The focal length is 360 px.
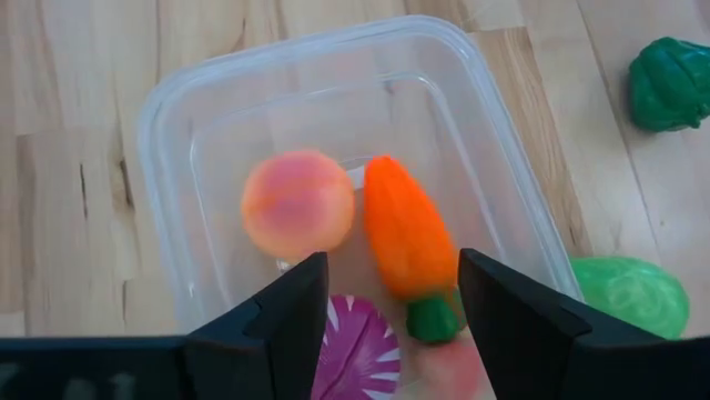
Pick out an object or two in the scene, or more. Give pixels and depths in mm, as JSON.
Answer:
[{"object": "orange carrot", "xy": [406, 238], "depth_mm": 162}, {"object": "peach fruit", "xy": [297, 206], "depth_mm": 154}]

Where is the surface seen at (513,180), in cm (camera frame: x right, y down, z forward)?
(5.5, -0.8, 12.8)

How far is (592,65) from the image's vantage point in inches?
9.46

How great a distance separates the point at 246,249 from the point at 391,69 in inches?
4.67

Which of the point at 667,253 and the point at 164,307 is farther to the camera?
the point at 667,253

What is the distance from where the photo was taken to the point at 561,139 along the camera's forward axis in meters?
0.228

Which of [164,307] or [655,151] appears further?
[655,151]

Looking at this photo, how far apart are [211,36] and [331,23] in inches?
2.85

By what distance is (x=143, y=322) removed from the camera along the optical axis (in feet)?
0.595

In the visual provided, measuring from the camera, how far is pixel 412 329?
0.578 feet

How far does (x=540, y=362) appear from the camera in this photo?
6.5 cm

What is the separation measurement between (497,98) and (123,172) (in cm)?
19.0

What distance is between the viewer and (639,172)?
0.230 meters

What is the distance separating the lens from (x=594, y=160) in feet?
0.748

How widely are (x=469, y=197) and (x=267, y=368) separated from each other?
17.9 centimetres

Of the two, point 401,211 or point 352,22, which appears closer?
point 401,211

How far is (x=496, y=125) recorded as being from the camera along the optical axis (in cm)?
13.0

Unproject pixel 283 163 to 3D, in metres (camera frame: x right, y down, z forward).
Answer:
(-0.034, -0.018, 0.161)
